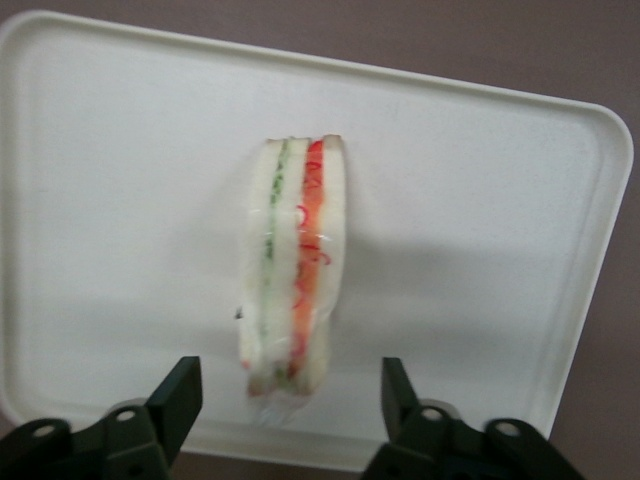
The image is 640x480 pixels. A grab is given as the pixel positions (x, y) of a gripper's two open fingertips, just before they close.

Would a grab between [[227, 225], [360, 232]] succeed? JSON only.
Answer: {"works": true}

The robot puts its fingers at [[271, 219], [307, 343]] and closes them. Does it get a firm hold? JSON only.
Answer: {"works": false, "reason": "too_narrow"}

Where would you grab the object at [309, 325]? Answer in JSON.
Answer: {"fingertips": [[226, 268], [359, 273]]}

